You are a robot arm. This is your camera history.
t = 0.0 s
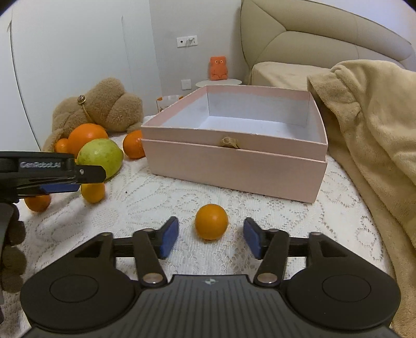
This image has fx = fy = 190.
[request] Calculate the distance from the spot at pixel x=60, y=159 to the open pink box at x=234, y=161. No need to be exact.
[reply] ~16 centimeters.
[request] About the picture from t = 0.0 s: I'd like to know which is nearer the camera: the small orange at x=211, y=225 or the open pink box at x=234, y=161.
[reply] The small orange.
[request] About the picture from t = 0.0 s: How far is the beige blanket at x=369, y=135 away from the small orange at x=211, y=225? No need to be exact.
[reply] ~22 centimeters.
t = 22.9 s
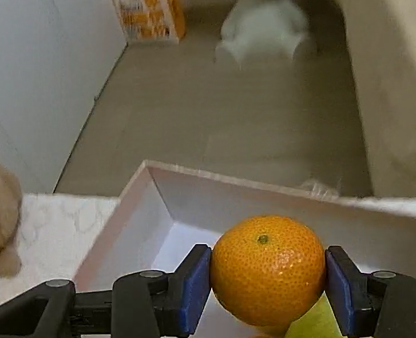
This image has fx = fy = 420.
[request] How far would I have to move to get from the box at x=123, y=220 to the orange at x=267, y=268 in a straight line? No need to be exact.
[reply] ~16 centimeters.
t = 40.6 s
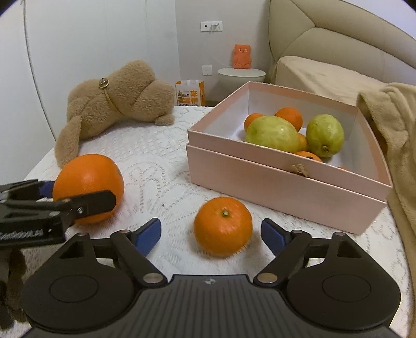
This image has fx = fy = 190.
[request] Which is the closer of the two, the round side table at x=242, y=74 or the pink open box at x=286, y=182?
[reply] The pink open box.
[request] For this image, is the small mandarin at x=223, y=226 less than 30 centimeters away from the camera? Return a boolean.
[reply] True
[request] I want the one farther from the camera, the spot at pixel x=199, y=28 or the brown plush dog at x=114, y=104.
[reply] The spot at pixel x=199, y=28.
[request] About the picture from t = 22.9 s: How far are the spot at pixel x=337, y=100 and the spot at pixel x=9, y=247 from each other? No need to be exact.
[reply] ~100 centimeters.
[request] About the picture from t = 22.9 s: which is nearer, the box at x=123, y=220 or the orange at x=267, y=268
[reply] The orange.
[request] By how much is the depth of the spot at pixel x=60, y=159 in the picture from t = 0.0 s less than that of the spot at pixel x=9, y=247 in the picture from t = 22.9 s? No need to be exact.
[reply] 20 centimeters.
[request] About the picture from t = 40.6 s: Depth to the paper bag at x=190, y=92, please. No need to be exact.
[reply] ~148 centimeters.
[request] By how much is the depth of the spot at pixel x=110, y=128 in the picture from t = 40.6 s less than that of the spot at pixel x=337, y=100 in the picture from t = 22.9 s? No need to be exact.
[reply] 79 centimeters.
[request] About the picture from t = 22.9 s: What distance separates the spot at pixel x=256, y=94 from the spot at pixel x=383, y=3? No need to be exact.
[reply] ~72 centimeters.
